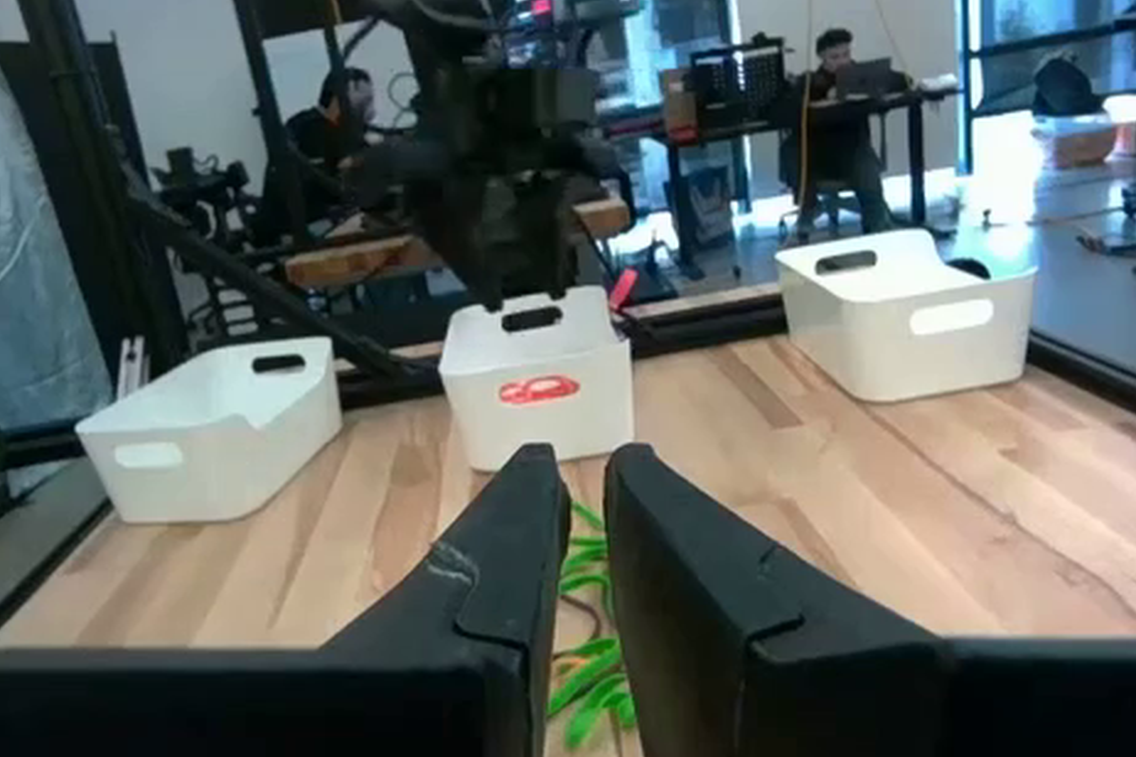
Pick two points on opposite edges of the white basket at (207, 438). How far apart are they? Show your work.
Physical span ≈ 19.2 cm
Edge pixels: (108, 492), (332, 380)
Span in the image = sqrt((332 - 108)^2 + (492 - 380)^2) = 250 px
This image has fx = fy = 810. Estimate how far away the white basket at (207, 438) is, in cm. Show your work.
Depth = focal length * physical span / span in the image = 810 * 19.2 / 250 = 62.2 cm
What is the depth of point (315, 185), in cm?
224.7
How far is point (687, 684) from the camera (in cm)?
7.3
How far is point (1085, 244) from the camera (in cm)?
332.1
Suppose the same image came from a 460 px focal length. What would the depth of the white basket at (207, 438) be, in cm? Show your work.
Depth = focal length * physical span / span in the image = 460 * 19.2 / 250 = 35.3 cm
